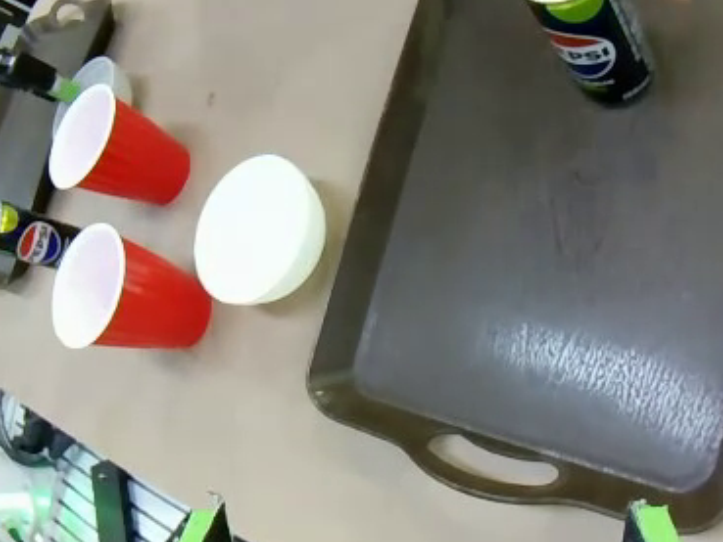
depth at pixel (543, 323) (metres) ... 0.418
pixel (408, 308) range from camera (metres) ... 0.477
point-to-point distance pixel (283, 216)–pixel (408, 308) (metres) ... 0.117
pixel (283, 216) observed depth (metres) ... 0.516
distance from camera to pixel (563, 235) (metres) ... 0.424
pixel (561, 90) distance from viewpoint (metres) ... 0.449
